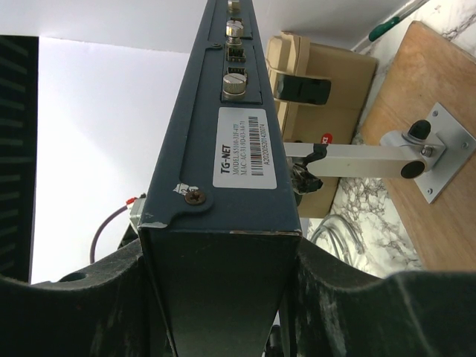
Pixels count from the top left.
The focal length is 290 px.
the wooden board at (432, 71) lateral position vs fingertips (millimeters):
283 right
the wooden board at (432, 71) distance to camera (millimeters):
413
